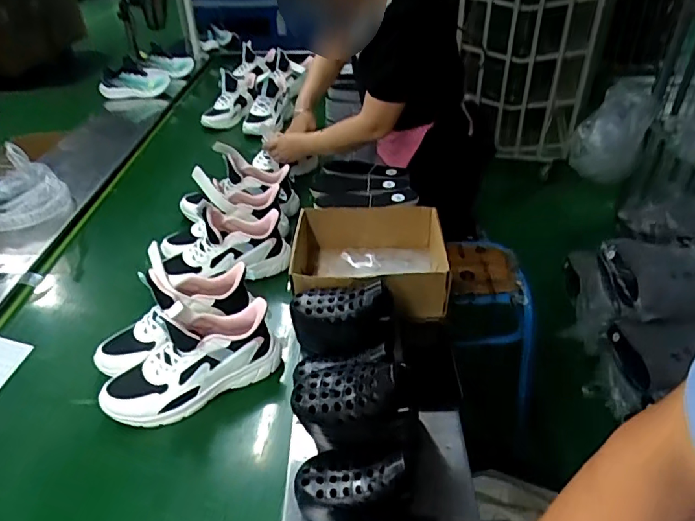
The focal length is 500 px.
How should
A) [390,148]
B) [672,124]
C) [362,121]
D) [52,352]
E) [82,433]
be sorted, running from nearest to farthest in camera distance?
1. [82,433]
2. [52,352]
3. [362,121]
4. [390,148]
5. [672,124]

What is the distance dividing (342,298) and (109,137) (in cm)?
124.4

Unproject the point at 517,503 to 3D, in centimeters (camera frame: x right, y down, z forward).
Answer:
(40.4, 57.7, 119.4)

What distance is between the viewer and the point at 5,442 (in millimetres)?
733

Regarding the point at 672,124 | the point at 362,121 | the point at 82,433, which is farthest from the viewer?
the point at 672,124

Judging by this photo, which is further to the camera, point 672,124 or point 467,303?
point 672,124

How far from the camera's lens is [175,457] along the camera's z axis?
70.5 cm

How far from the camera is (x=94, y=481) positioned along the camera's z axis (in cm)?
67.7

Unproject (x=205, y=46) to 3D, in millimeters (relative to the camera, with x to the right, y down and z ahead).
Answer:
(-602, -911, 2152)

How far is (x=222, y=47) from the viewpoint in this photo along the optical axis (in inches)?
93.05

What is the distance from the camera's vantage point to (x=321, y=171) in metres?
1.213

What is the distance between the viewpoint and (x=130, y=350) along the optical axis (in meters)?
0.788

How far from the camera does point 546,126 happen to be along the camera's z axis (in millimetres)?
2516

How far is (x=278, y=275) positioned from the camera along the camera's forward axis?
1.025 meters

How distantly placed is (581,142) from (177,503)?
67.46 inches

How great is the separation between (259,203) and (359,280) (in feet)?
1.247

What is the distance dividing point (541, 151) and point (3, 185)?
2.369 meters

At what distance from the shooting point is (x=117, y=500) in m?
0.654

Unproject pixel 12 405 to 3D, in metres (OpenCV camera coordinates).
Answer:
(-0.517, 0.225, 0.786)

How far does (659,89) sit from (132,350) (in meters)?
1.935

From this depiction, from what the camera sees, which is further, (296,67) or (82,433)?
(296,67)

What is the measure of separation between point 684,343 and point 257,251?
1.243 meters

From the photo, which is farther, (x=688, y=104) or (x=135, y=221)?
(x=688, y=104)
